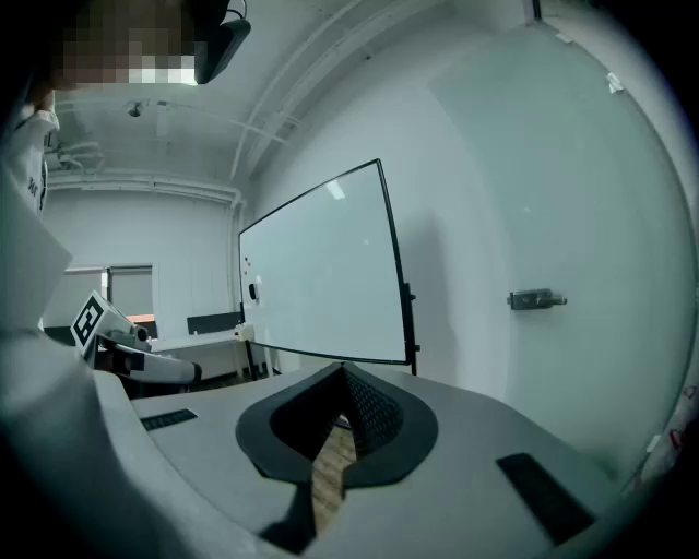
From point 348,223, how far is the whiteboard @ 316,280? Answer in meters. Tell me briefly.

Straight-line distance, point 348,223 to the whiteboard @ 316,280: 0.318m.

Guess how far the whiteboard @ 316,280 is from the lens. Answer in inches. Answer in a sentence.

In this image, the depth of the whiteboard @ 316,280 is roughly 32.0in.

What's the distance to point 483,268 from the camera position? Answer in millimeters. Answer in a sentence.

Along the camera's viewing axis, point 483,268 is 620mm out.

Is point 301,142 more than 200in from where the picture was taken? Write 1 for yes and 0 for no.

0

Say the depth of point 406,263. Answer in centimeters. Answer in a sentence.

Point 406,263 lies at roughly 87.8cm from the camera.

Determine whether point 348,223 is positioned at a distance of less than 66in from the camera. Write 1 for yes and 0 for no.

1

